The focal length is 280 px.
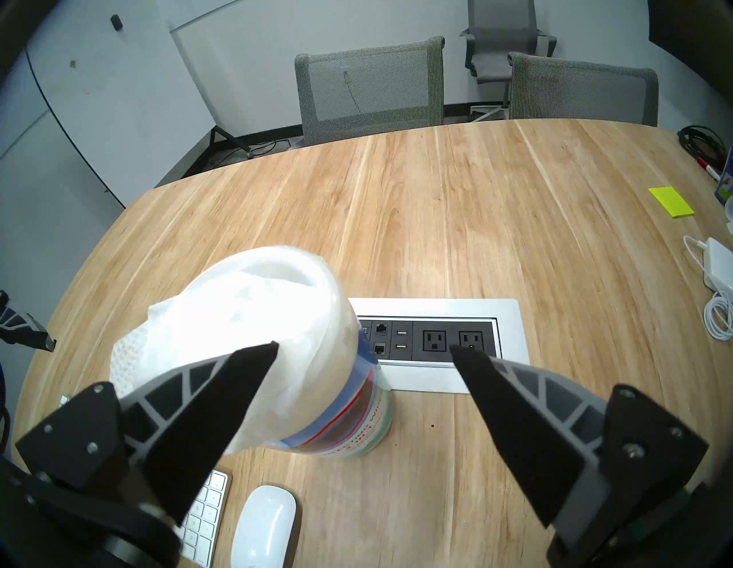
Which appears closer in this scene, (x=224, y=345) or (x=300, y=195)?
(x=224, y=345)

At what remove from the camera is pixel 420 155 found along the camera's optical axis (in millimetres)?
586

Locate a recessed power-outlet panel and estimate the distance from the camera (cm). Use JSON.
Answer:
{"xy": [432, 341], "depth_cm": 33.0}

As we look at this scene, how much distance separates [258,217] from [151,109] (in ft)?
6.633

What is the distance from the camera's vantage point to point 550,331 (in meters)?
0.307

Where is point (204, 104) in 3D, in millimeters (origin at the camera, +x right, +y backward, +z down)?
(-1376, -2165, -1499)

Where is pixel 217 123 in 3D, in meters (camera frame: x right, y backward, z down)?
(-1.349, -2.394, -1.426)

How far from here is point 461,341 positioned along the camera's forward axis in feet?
1.059

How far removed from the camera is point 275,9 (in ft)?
5.371

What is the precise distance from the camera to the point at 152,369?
0.410ft

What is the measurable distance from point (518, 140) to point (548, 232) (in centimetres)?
28.8

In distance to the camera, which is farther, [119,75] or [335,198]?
[119,75]

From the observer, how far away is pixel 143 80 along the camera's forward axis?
1568mm

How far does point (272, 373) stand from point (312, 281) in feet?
0.162

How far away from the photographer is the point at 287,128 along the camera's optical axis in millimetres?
2383

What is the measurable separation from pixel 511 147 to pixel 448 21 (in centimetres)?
182.1

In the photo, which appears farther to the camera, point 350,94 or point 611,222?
point 350,94

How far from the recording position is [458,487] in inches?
9.27
